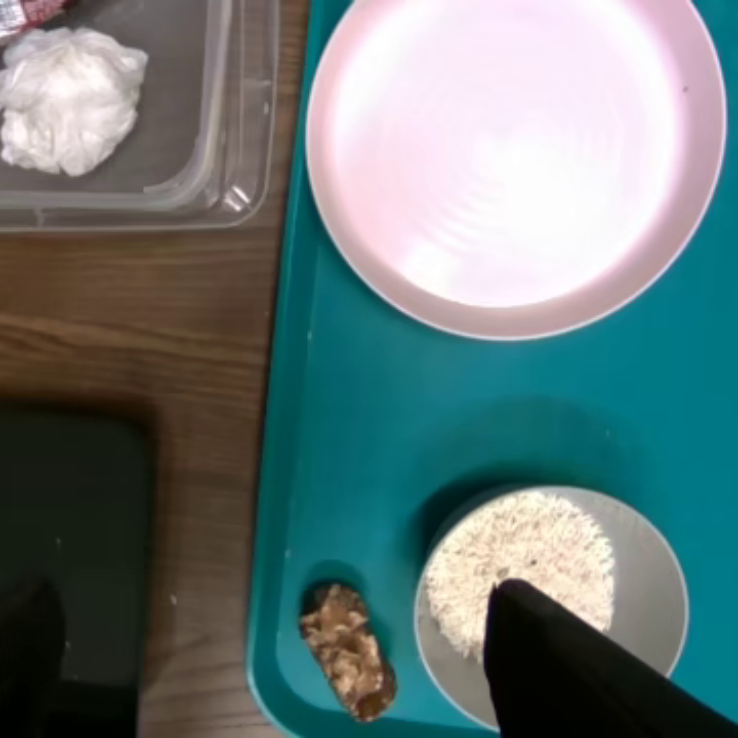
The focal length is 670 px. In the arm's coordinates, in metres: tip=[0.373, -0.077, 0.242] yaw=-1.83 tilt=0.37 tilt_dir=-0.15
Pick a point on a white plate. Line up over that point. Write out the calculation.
White plate: at (517, 115)
Going straight down, the gripper lands at: (294, 398)
Offset right in the picture ~ 0.105 m
Offset up in the picture ~ 0.139 m
Picture right, in the arm's axes = (cos(yaw), sin(yaw)) = (cos(-1.83), sin(-1.83)) = (-0.256, -0.967)
Picture up, in the arm's axes = (-sin(yaw), cos(yaw)) = (0.967, -0.256)
Move = offset right * picture right + offset up * picture up = 0.105 * (-0.256, -0.967) + 0.139 * (0.967, -0.256) = (0.108, -0.137) m
New position = tip + move = (0.373, -0.077) + (0.108, -0.137) = (0.481, -0.214) m
Distance to move = sqrt(0.108**2 + (-0.137)**2) = 0.174 m
Lined up to begin with (within 0.02 m)? 0.174 >= 0.02, so no
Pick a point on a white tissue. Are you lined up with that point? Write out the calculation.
White tissue: at (62, 91)
Going straight down, the gripper lands at: (294, 398)
Offset right in the picture ~ -0.104 m
Offset up in the picture ~ 0.140 m
Picture right, in the arm's axes = (cos(yaw), sin(yaw)) = (cos(-1.83), sin(-1.83)) = (-0.256, -0.967)
Picture up, in the arm's axes = (-sin(yaw), cos(yaw)) = (0.967, -0.256)
Move = offset right * picture right + offset up * picture up = -0.104 * (-0.256, -0.967) + 0.140 * (0.967, -0.256) = (0.162, 0.065) m
New position = tip + move = (0.373, -0.077) + (0.162, 0.065) = (0.535, -0.012) m
Distance to move = sqrt(0.162**2 + 0.065**2) = 0.175 m
Lined up (within 0.02 m)? 0.175 >= 0.02, so no
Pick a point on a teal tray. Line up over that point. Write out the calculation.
Teal tray: at (654, 408)
Going straight down, the gripper lands at: (294, 398)
Offset right in the picture ~ 0.180 m
Offset up in the picture ~ -0.002 m
Picture right, in the arm's axes = (cos(yaw), sin(yaw)) = (cos(-1.83), sin(-1.83)) = (-0.256, -0.967)
Picture up, in the arm's axes = (-sin(yaw), cos(yaw)) = (0.967, -0.256)
Move = offset right * picture right + offset up * picture up = 0.180 * (-0.256, -0.967) + (-0.002) * (0.967, -0.256) = (-0.048, -0.174) m
New position = tip + move = (0.373, -0.077) + (-0.048, -0.174) = (0.325, -0.251) m
Distance to move = sqrt((-0.048)**2 + (-0.174)**2) = 0.180 m
Lined up to begin with (within 0.02 m)? 0.180 >= 0.02, so no
